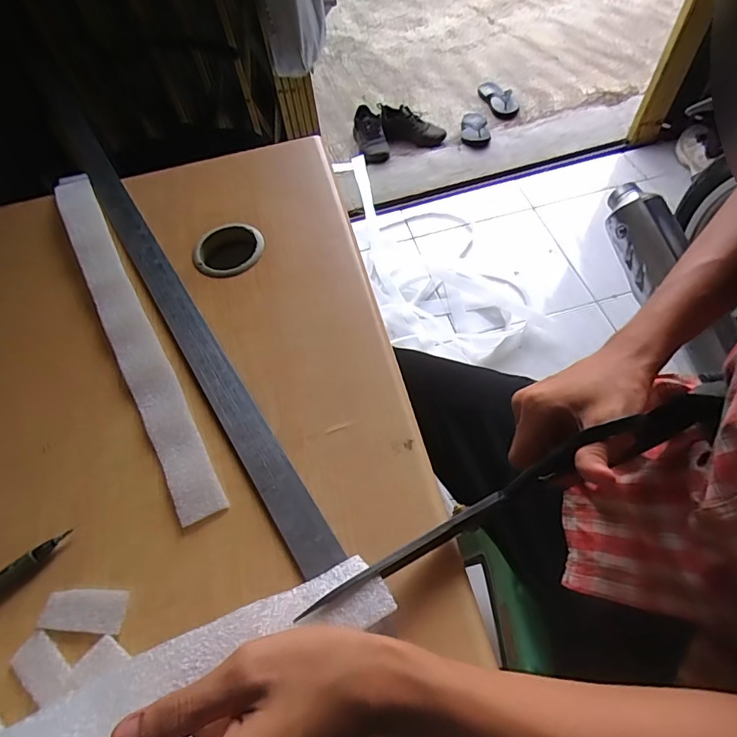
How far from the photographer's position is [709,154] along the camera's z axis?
138.2 centimetres

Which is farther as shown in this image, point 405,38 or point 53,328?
point 405,38

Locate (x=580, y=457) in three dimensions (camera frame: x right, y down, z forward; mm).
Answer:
(125, 53, 277)

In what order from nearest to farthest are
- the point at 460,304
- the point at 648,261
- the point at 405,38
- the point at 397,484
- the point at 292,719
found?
the point at 292,719, the point at 397,484, the point at 648,261, the point at 460,304, the point at 405,38

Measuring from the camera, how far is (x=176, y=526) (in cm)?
32.1

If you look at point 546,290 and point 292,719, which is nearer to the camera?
point 292,719

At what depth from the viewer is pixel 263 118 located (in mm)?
1095

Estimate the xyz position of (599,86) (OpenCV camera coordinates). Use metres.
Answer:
(0.895, -1.093, 1.815)

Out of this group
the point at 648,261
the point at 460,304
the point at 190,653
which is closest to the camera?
the point at 190,653

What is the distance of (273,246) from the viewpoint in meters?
0.448

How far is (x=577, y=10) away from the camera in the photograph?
221.5cm

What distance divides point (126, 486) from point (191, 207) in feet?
0.921

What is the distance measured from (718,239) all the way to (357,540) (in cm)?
33.5

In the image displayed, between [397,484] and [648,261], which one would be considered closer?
[397,484]

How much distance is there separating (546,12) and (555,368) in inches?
78.31

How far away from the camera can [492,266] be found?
4.442 ft

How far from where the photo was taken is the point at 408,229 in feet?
4.774

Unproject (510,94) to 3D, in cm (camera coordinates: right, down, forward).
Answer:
(55.1, -106.1, 181.2)

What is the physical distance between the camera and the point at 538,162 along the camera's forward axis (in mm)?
1564

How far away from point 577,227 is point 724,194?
0.614 meters

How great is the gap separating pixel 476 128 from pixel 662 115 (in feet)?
1.909

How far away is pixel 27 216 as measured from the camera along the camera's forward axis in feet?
1.593

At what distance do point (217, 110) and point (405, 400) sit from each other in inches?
37.84
